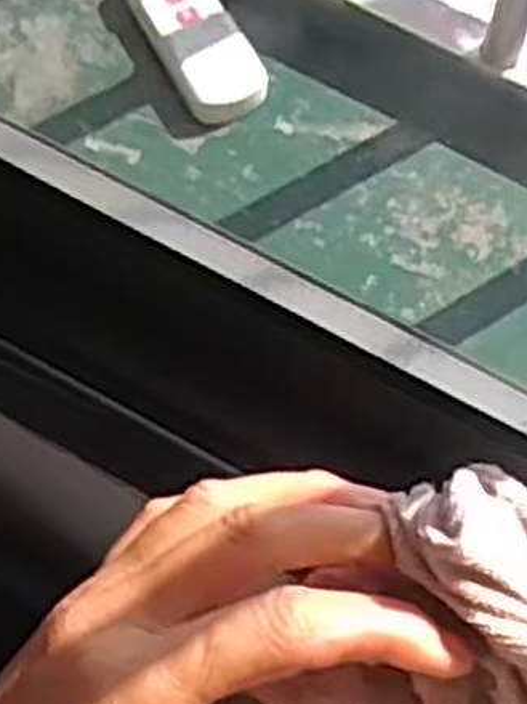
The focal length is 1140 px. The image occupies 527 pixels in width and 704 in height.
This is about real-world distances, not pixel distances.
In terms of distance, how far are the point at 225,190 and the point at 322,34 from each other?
0.116 m

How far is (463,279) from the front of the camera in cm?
55.1

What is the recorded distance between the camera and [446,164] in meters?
0.591

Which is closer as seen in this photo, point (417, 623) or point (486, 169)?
point (417, 623)

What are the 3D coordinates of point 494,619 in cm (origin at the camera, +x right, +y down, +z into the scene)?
(4.9, 5.7, 23.8)

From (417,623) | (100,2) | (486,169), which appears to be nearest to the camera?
(417,623)

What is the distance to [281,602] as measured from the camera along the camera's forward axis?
0.775ft

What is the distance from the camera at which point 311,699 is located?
0.253 meters

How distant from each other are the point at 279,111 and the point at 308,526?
0.386 m

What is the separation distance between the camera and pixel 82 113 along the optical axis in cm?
59.9

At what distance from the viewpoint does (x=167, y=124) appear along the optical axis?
0.598 meters

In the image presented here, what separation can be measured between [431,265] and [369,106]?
100 mm

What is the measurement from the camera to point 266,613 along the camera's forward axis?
235 mm

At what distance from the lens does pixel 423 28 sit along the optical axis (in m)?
0.610

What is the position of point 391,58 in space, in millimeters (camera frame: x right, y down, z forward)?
(68, -152, 633)

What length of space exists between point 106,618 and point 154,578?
0.014 m

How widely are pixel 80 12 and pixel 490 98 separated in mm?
224

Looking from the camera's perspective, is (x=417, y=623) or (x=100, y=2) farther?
(x=100, y=2)

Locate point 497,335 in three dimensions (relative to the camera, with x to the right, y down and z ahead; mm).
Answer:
(108, -6, 534)

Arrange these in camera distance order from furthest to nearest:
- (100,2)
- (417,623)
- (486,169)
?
(100,2)
(486,169)
(417,623)

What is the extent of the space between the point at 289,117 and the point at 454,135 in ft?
0.277

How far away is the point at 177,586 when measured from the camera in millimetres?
250
